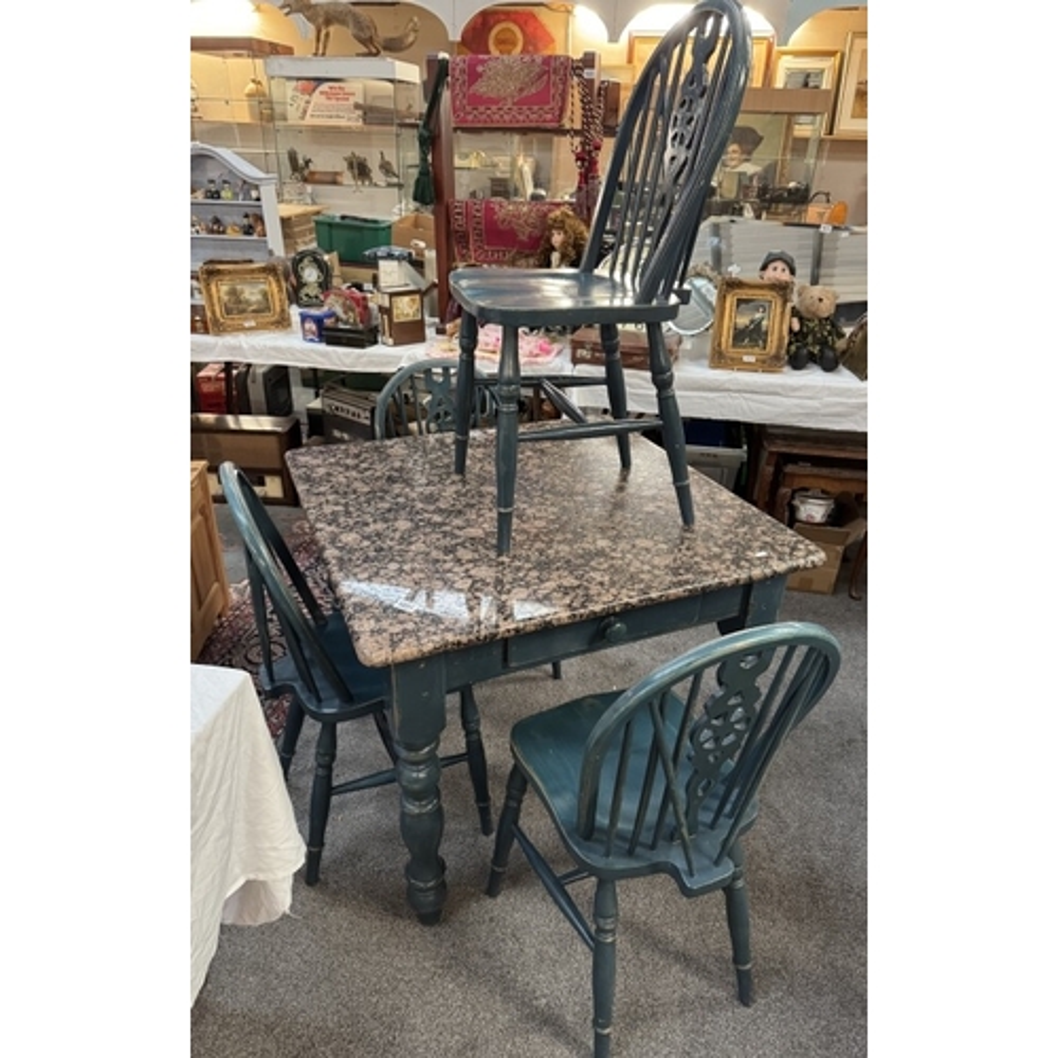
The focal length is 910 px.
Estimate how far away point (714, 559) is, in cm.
166.1
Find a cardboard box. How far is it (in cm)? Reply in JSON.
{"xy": [627, 348], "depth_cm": 259.3}
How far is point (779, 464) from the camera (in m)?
2.74
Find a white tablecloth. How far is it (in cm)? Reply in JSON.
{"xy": [692, 379], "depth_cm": 257.6}
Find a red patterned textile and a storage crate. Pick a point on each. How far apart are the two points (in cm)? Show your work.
Red patterned textile: at (511, 89), depth ≈ 259.5 cm
Storage crate: at (352, 235), depth ≈ 302.0 cm
Gap across the image ≈ 60.2 cm
Depth gap = 302.0 - 259.5 = 42.5 cm
Distance = √(gap across the image² + depth gap²) = √(60.2² + 42.5²) = 73.7 cm
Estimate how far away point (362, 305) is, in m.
2.73
